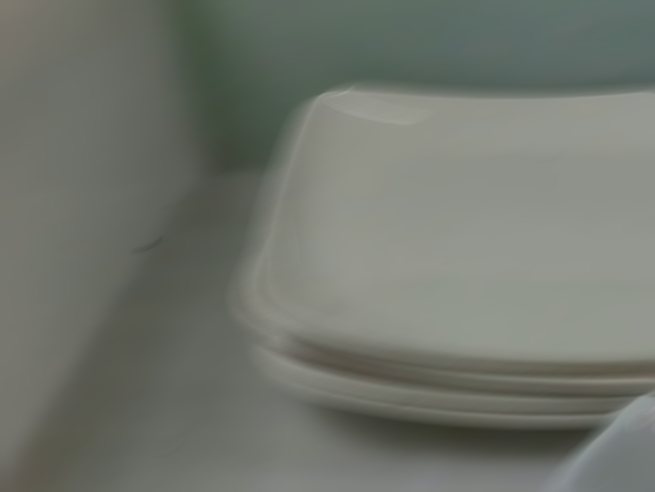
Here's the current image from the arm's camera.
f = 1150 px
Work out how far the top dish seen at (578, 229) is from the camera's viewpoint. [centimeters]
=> 46.6 cm, roughly.
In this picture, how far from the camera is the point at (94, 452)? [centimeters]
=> Close to 40.3 cm.
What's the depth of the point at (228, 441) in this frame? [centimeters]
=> Roughly 40.4 cm from the viewpoint.
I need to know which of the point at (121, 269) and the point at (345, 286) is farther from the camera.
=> I think the point at (121, 269).
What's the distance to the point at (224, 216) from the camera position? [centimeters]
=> 56.8 cm.
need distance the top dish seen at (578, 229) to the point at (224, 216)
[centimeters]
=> Just about 18.2 cm.
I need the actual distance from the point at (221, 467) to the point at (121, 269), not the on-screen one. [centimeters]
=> Around 14.4 cm.
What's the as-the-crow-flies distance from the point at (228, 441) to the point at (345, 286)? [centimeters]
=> roughly 7.1 cm
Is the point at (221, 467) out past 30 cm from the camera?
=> Yes
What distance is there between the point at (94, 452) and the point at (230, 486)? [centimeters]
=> Close to 5.3 cm.
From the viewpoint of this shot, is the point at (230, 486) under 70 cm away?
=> Yes
